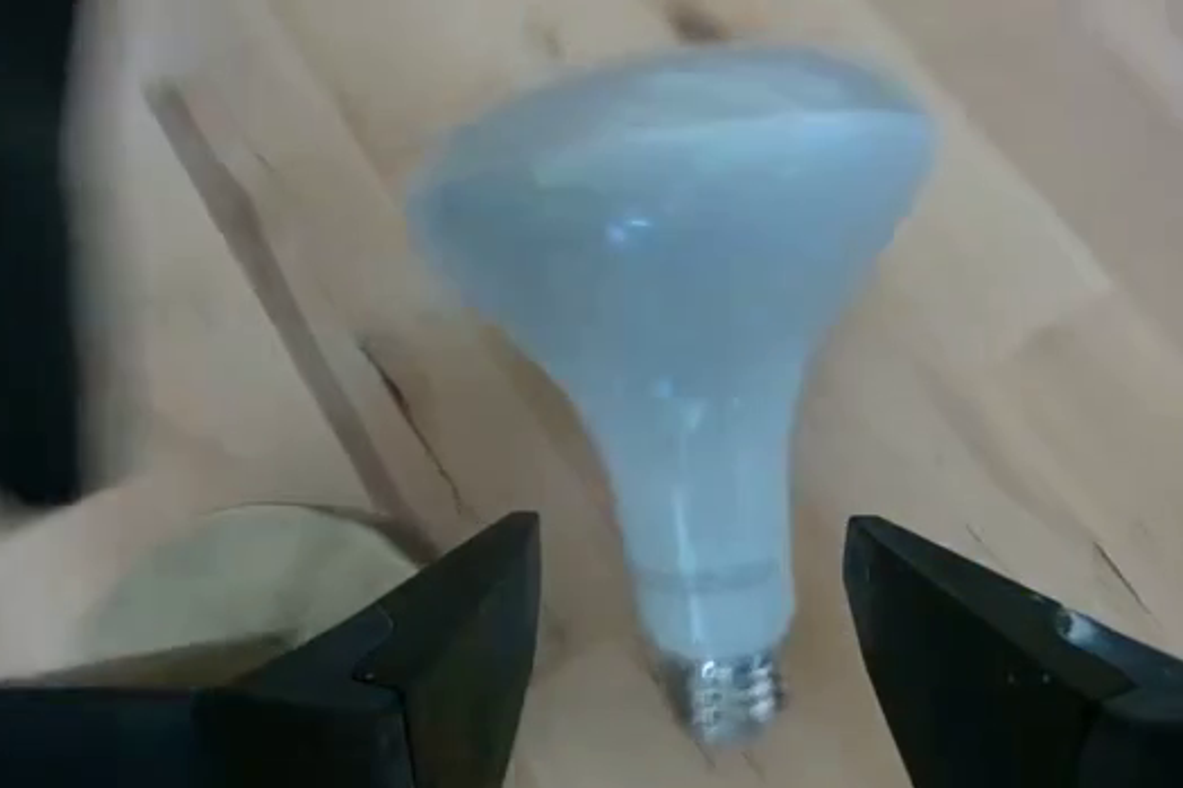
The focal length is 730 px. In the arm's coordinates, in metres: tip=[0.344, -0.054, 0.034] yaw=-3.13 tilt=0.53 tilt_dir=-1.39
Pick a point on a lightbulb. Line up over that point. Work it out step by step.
Lightbulb: pixel (680, 430)
Going straight down, the gripper lands at: (695, 530)
Gap right in the image ≈ -0.002 m
Gap up in the image ≈ 0.017 m
Image right, in the arm's axes = (cos(yaw), sin(yaw)) = (cos(-3.13), sin(-3.13)) = (-1.000, -0.012)
Image up, in the arm's axes = (-sin(yaw), cos(yaw)) = (0.012, -1.000)
Move = gap right × image right + gap up × image up = -0.002 × (-1.000, -0.012) + 0.017 × (0.012, -1.000) = (0.002, -0.017) m
Target = tip + move = (0.344, -0.054) + (0.002, -0.017) = (0.346, -0.071) m
Distance to move = √(0.002² + (-0.017)²) = 0.017 m
Lined up before the move (within 0.02 m)? 0.017 < 0.02, so yes
